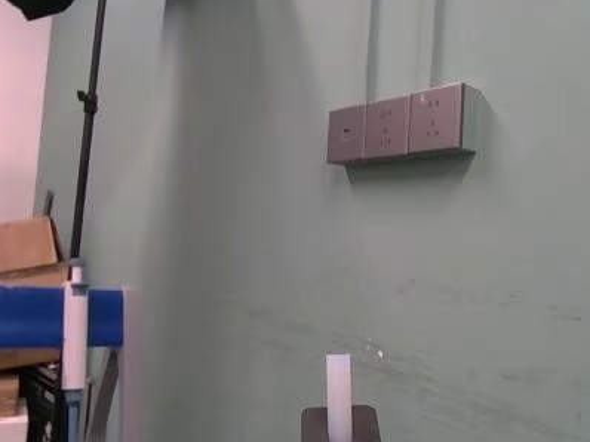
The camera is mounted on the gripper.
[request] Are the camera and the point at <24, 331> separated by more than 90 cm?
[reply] no
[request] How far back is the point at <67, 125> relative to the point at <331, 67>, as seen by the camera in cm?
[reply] approximately 126.1 cm
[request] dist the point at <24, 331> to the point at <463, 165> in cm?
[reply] approximately 57.5 cm
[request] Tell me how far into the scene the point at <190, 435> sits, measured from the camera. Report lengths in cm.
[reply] approximately 129.6 cm
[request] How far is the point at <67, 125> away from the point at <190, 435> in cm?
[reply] approximately 145.6 cm
